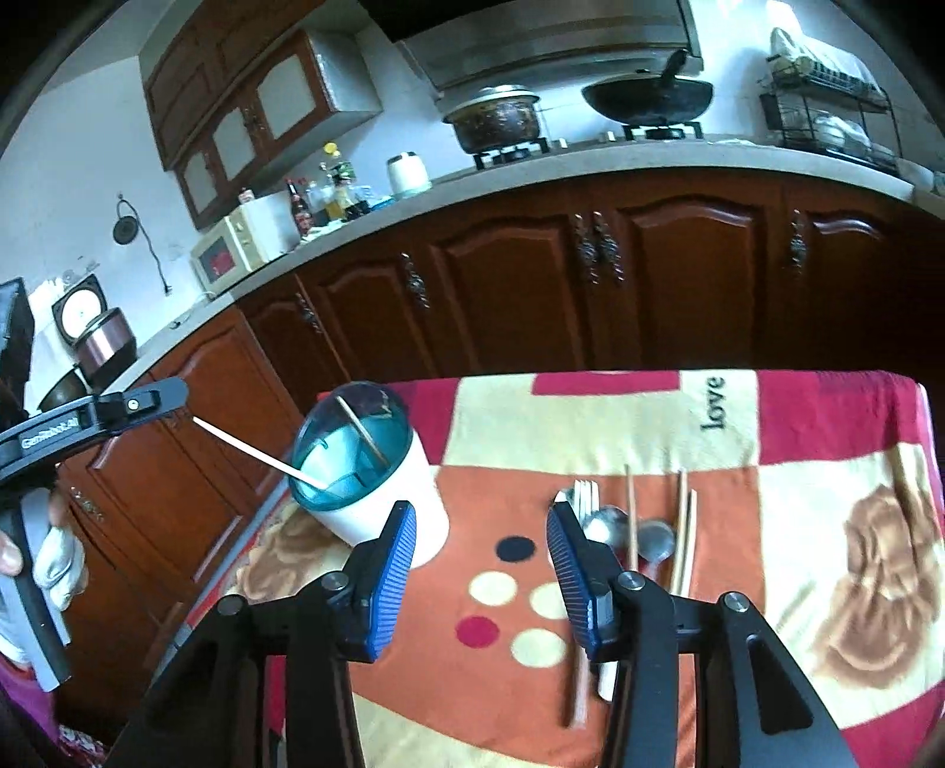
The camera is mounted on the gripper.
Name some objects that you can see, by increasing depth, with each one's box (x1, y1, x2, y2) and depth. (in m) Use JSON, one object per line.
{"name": "wooden chopstick", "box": [625, 464, 639, 571], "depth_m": 0.246}
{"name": "metal spoon", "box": [637, 520, 676, 581], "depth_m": 0.256}
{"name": "metal spoon", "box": [581, 505, 629, 554], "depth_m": 0.276}
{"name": "metal fork", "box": [573, 480, 599, 525], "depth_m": 0.311}
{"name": "metal cooking pot", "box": [443, 84, 540, 154], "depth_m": 0.621}
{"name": "cooking oil bottle", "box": [324, 142, 370, 220], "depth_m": 0.944}
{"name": "brown glass bottle", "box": [286, 178, 314, 237], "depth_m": 1.055}
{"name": "white microwave oven", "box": [191, 191, 300, 297], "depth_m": 1.097}

